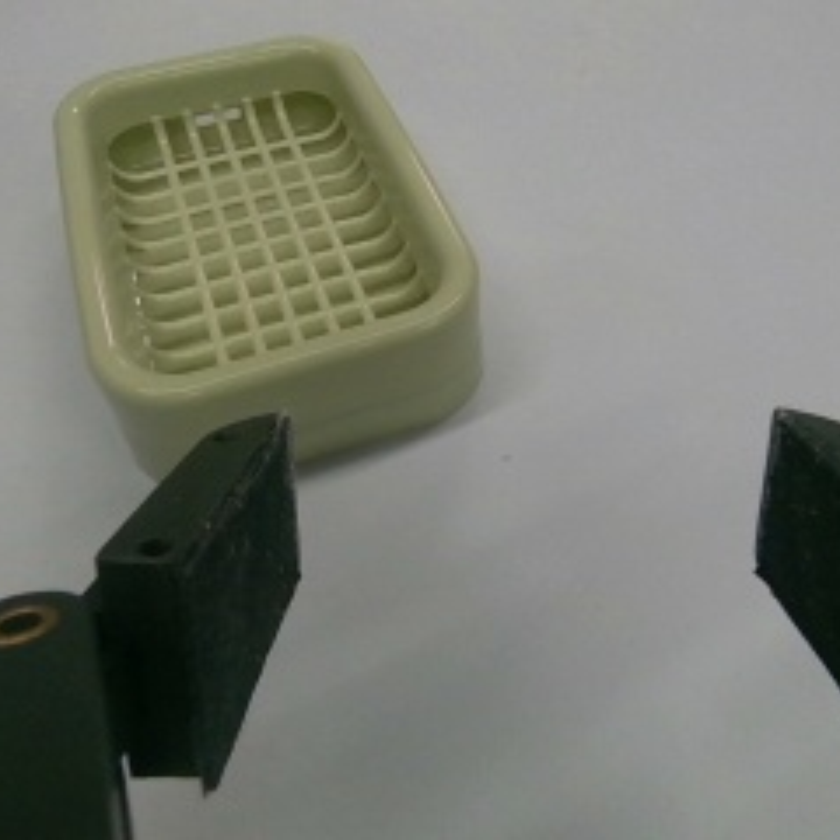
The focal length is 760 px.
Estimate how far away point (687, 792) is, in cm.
13.6
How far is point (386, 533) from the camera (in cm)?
16.5
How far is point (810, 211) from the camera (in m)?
0.224
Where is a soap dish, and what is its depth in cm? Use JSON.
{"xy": [260, 246], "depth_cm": 19.0}
